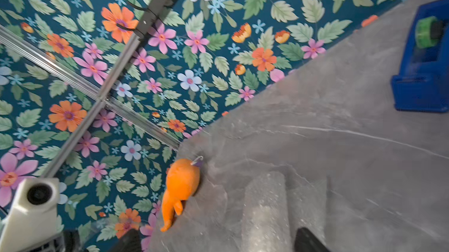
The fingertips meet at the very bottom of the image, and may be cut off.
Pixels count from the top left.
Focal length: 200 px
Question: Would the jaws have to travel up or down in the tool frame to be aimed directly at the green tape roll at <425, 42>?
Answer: You'd move up.

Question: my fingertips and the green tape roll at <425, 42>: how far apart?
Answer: 39.1 centimeters from the fingertips.

